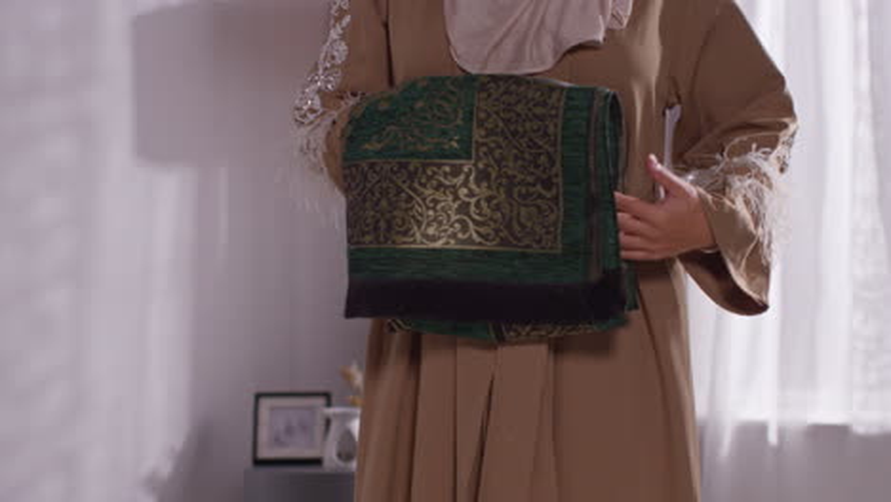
- From the camera, how far is the surface at (14, 314) in feet? Roughly is fine.
- 9 ft
- The vase @ (341, 438) is how far from the camera in feet? Roughly is fine.
- 11 ft
- Of the two, the picture frame @ (290, 426) and the surface at (657, 407), which one is farther back?
- The picture frame @ (290, 426)
- What's the camera depth reading for the surface at (604, 27) in feet? Roughly is fine.
- 6 ft
